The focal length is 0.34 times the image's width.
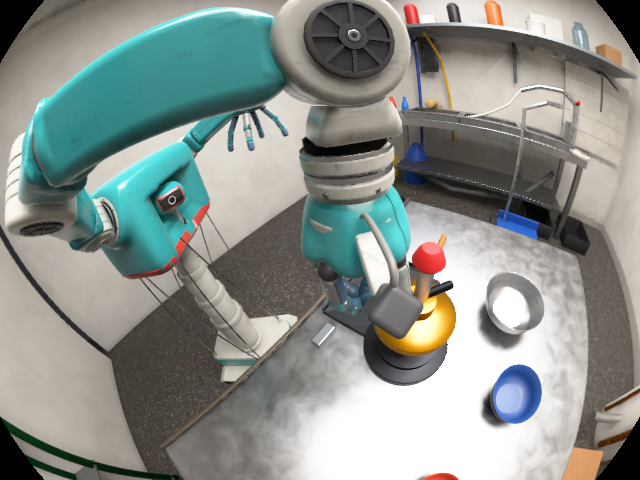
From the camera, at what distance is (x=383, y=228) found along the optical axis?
0.428ft

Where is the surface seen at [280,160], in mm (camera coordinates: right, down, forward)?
(-457, -920, 2409)

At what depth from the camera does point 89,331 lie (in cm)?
111.8

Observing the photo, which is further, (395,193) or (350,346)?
(350,346)

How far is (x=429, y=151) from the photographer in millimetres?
2706

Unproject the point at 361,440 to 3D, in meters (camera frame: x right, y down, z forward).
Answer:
(0.077, 0.373, 0.284)

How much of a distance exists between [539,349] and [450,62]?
3006 millimetres

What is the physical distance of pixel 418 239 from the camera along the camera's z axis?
685 millimetres

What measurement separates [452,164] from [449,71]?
122.9cm

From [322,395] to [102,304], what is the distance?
2176 mm

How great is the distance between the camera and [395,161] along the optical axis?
8.906 ft

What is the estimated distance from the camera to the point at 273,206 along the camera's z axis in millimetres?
2550

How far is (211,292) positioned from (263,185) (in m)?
1.77

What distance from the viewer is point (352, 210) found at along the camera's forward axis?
4.90 inches

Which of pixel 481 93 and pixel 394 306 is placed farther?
pixel 481 93

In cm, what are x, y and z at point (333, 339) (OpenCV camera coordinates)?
(3.1, 23.2, 47.7)

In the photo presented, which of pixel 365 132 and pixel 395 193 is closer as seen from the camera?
pixel 365 132

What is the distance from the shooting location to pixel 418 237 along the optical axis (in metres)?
0.69

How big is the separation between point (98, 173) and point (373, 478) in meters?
2.19

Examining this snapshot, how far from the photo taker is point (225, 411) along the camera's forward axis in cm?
35.5

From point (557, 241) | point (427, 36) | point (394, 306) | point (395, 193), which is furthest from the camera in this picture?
point (427, 36)

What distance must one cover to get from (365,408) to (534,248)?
2.488 feet

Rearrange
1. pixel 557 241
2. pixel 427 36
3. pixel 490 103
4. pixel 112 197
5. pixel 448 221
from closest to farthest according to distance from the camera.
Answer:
1. pixel 112 197
2. pixel 448 221
3. pixel 557 241
4. pixel 427 36
5. pixel 490 103
